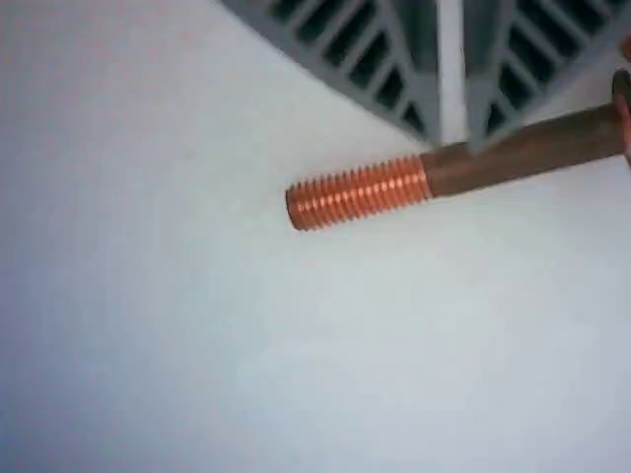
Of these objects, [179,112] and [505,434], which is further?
[179,112]

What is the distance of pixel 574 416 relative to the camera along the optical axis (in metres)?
0.16

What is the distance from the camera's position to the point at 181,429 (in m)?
0.17

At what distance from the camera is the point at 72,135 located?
0.814 ft

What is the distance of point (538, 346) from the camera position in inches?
6.82

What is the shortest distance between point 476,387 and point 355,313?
5.5cm

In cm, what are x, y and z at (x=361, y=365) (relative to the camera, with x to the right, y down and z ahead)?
(1.9, 5.2, 17.9)

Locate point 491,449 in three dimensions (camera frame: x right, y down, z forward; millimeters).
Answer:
(61, 74, 156)

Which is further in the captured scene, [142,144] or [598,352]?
[142,144]

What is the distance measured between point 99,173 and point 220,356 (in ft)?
0.42

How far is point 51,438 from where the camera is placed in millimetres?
180

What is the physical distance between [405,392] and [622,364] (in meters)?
0.08

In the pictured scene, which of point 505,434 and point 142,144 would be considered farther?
point 142,144

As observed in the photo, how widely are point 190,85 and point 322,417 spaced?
0.19 meters

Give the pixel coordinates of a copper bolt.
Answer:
(394,182)

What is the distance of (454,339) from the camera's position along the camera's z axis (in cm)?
17.9

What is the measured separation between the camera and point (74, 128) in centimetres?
24.8

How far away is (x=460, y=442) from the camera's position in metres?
0.16
